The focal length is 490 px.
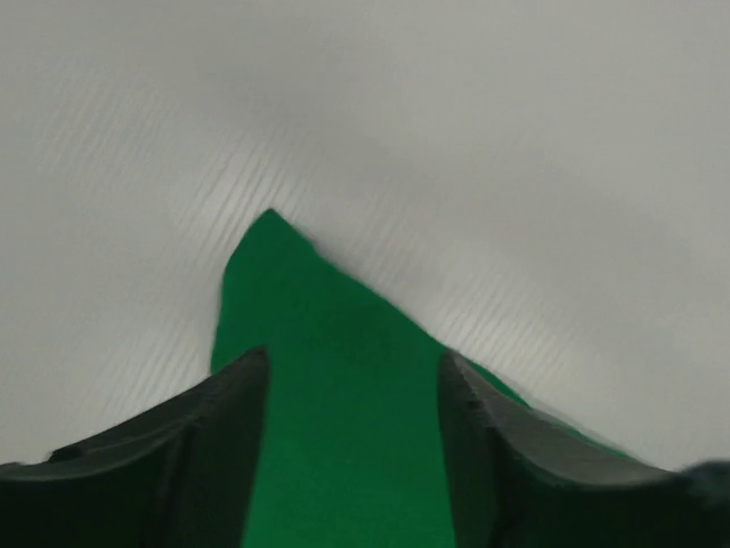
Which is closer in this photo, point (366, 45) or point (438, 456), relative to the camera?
point (366, 45)

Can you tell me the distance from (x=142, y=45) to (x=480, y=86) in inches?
6.08

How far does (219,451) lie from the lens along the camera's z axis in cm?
10.1

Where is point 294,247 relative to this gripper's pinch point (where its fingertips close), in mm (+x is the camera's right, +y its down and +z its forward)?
(-28, -38, 75)

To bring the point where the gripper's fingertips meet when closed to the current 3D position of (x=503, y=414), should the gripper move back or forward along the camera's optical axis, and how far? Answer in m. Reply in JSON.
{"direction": "back", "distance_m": 0.055}

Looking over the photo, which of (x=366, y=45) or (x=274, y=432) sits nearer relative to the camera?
(x=366, y=45)

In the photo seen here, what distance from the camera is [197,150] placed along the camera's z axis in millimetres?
228

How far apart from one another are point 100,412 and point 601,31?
0.30m

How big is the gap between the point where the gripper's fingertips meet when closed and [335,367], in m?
0.09

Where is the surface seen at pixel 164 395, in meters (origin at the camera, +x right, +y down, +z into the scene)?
(-0.099, 0.060, 0.243)

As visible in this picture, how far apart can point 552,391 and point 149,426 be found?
0.668ft

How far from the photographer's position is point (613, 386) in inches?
9.42

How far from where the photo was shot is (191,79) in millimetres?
224

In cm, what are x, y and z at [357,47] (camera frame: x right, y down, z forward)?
(-0.3, -10.2, 22.1)

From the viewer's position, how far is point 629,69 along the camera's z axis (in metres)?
0.22

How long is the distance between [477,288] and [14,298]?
223 mm

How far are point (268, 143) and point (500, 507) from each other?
0.19 meters

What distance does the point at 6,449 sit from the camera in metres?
0.25

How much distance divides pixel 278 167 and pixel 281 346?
0.08 metres

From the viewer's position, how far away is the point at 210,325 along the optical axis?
0.781ft

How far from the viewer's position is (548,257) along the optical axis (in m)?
0.23

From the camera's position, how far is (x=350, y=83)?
22.4cm

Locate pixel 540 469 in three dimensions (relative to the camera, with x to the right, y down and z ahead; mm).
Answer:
(23, 26, 64)

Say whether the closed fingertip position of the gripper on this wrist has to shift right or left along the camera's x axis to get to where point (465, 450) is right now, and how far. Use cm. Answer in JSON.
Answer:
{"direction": "right", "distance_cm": 2.5}
